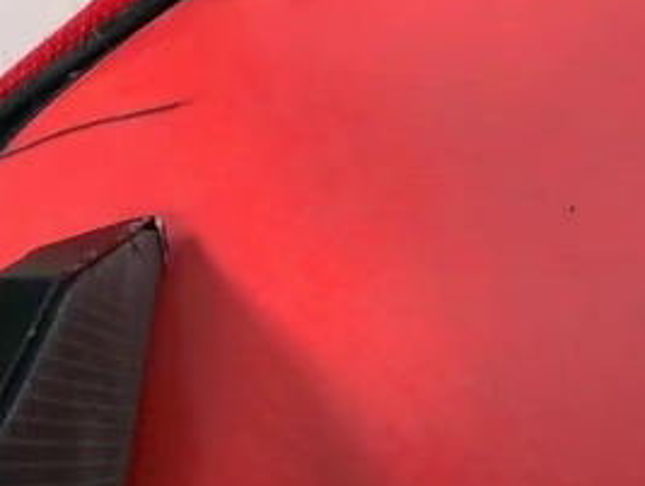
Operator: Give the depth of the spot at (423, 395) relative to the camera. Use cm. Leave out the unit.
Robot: 9.6
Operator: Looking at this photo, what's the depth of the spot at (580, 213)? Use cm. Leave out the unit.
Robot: 10.4
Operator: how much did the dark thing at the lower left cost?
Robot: i can't tell what it cost from a photo.
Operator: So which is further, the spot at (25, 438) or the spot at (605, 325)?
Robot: spot at (605, 325)
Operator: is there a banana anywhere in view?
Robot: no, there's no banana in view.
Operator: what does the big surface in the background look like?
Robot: it's a smooth, plain red surface with a shadow falling across part of it.
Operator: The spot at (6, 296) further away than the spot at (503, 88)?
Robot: No.
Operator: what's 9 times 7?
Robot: 9 times 7 is 63.
